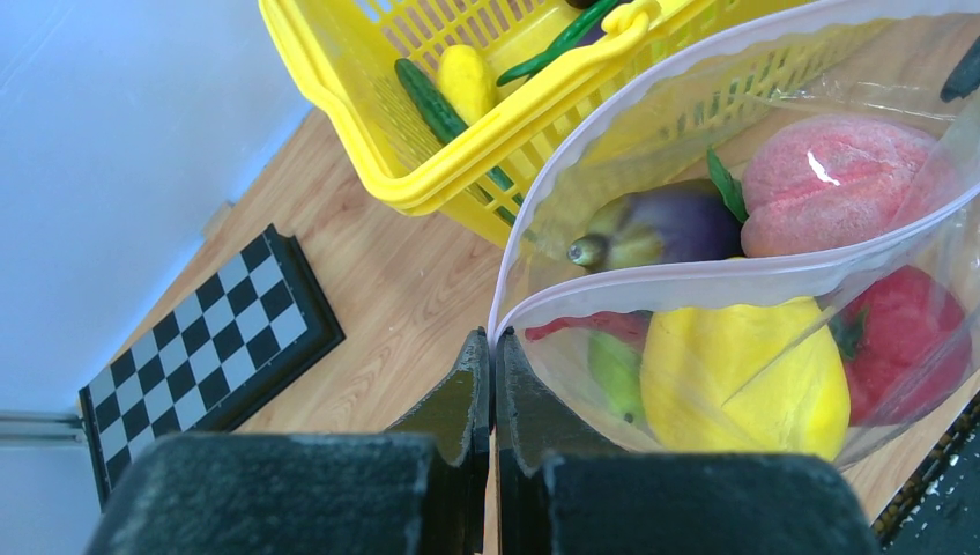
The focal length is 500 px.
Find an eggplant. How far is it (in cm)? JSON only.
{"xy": [668, 224], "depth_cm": 20.9}
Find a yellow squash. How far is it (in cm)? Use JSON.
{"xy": [743, 384], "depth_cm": 18.5}
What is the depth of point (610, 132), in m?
0.164
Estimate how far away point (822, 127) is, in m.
0.192
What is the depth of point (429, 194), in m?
0.246
